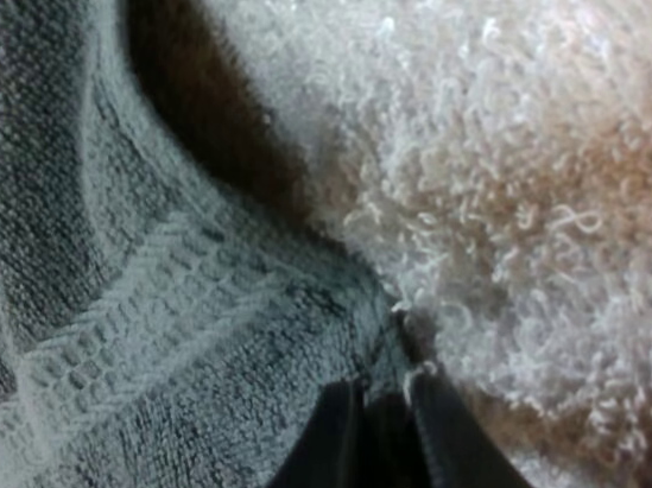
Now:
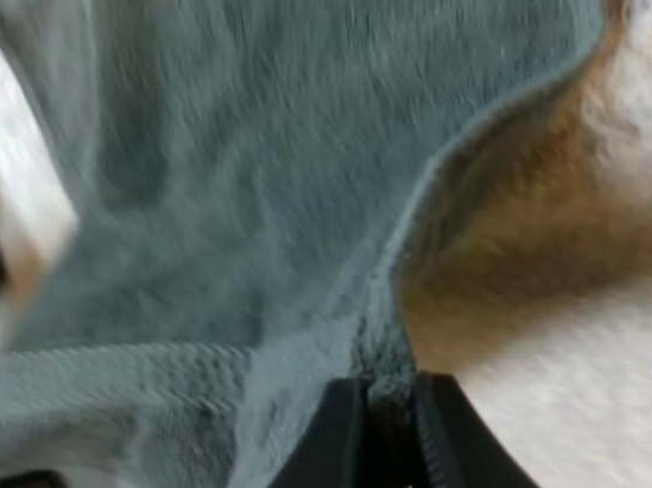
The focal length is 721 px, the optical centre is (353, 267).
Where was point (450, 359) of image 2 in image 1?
out of view
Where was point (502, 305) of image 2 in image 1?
out of view
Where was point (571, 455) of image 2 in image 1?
out of view
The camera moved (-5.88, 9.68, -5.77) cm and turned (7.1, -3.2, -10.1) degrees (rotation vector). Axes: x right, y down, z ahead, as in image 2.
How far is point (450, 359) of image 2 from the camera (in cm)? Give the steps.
Same point in image 1: out of view, so can't triangulate
Estimated depth: about 24.5 cm
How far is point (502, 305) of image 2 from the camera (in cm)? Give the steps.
Same point in image 1: out of view, so can't triangulate
Estimated depth: about 22.7 cm
